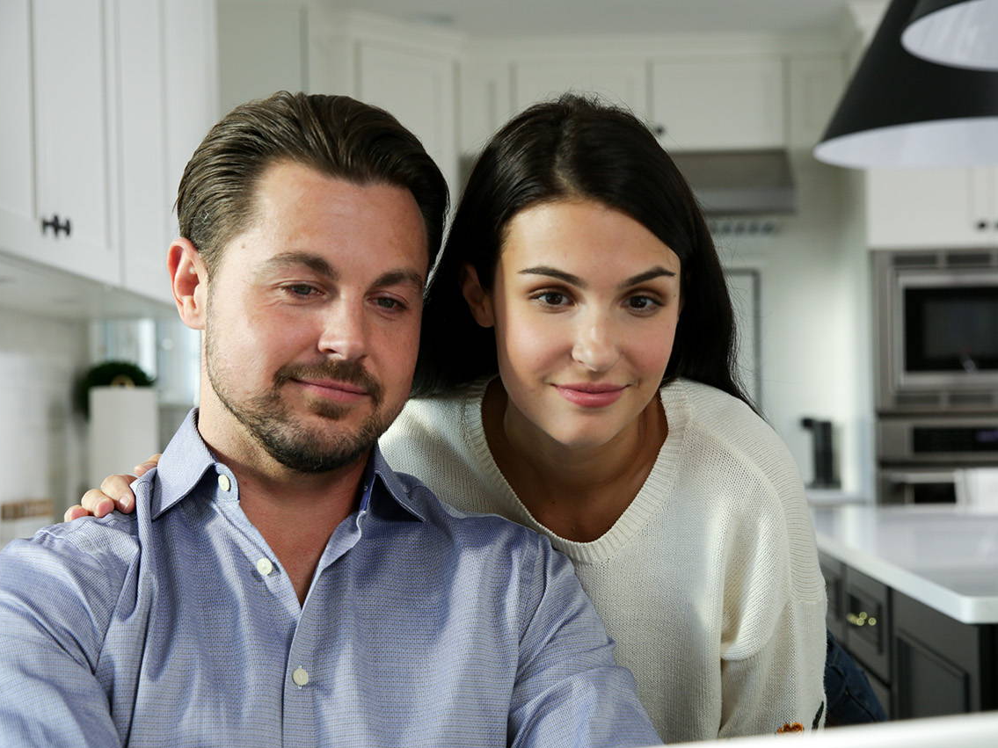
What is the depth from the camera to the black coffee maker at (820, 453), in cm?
509.0
